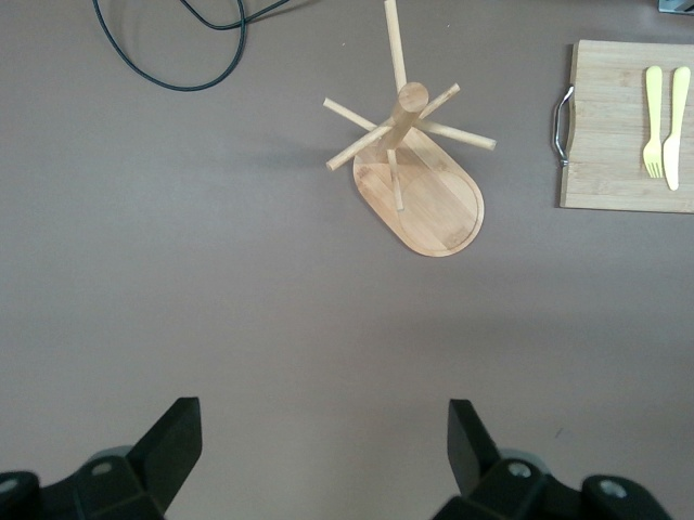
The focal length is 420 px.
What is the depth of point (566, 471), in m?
0.676
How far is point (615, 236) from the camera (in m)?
0.642
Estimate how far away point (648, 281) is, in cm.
64.9
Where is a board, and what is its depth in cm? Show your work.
Position in the image: (622, 129)
Edges: (626, 209), (633, 43)
Size in pixels = √((633 − 626)² + (209 − 43)²) = 166 px
Actual size ≈ 23.8 cm
Depth = focal length × actual size ÷ size in pixels = 420 × 23.8 ÷ 166 = 60.2 cm
